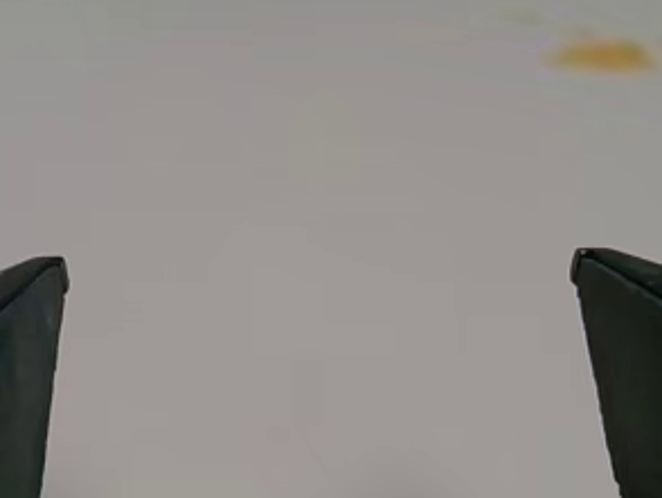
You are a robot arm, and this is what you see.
- Am I right that pixel (x=1, y=458) is closer to the camera than pixel (x=604, y=280), or not?
- Yes
- Can you tell how far pixel (x=629, y=300) is from the camera?
- 0.117 m
- Camera-to-pixel (x=25, y=370) range?
- 0.101 m
- Estimate how far pixel (x=1, y=458) lies from pixel (x=660, y=492) in the physical scene.
- 0.074 m
- Depth estimate for pixel (x=660, y=492), please.
- 0.105 m
